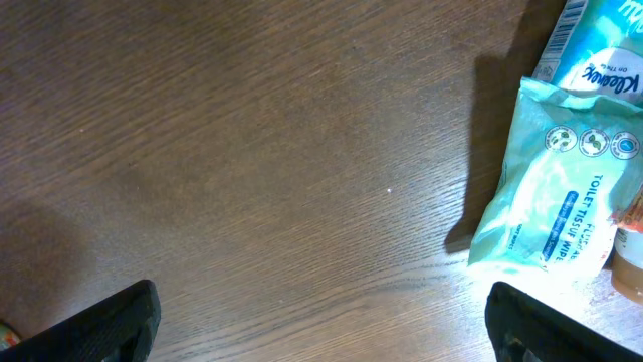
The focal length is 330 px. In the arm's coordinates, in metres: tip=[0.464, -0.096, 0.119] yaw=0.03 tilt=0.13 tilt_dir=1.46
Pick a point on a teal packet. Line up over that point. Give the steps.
Teal packet: pixel (573, 165)
Where the gripper would land: (316, 176)
Offset right in the picture ≈ 0.135 m
Offset up in the picture ≈ 0.018 m
Picture right, in the arm's axes = (cos(yaw), sin(yaw)) = (cos(0.03), sin(0.03)) = (1.000, 0.030)
Picture up, in the arm's axes = (-sin(yaw), cos(yaw)) = (-0.030, 1.000)
Move = offset right × picture right + offset up × picture up = 0.135 × (1.000, 0.030) + 0.018 × (-0.030, 1.000) = (0.134, 0.022) m
Target = tip + move = (0.464, -0.096) + (0.134, 0.022) = (0.598, -0.074) m
Distance to move = √(0.134² + 0.022²) = 0.136 m
Lined up before the move (within 0.02 m)? 0.136 ≥ 0.02, so no
